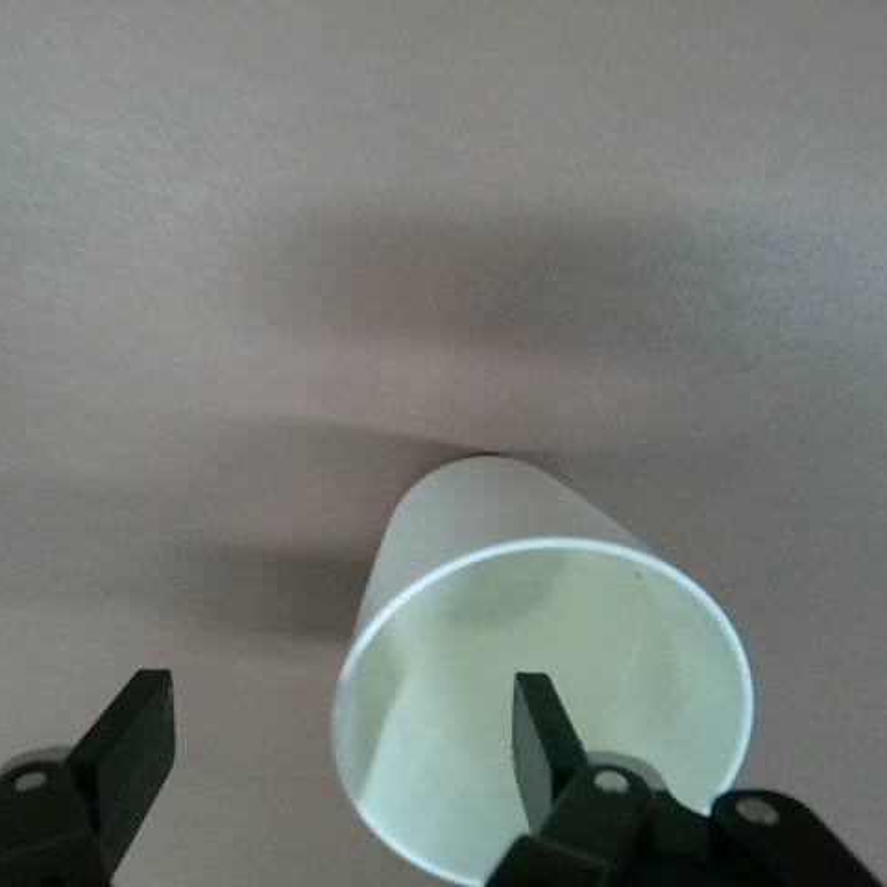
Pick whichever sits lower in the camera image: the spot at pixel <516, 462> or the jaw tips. the jaw tips
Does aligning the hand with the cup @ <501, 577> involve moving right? yep
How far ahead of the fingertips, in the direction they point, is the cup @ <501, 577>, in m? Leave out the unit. 0.050
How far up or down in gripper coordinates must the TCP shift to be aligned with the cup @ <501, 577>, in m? up: 0.021
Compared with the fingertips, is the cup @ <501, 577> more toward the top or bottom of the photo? top
